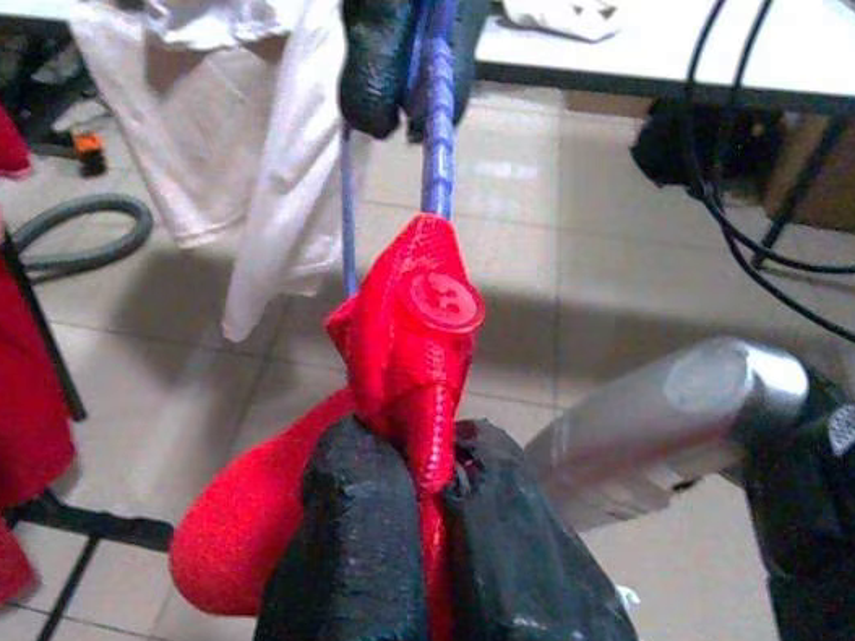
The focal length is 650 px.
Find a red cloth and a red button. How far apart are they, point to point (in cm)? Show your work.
Red cloth: pixel (404, 333), depth ≈ 8.0 cm
Red button: pixel (446, 304), depth ≈ 8.3 cm
Offset in the image plane ≈ 0.7 cm
Depth offset = 8.3 − 8.0 = 0.3 cm
Total distance = √(offset in the image plane² + depth offset²) = √(0.7² + 0.3²) = 0.8 cm
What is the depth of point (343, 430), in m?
0.08
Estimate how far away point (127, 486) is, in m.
1.08
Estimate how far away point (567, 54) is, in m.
0.55
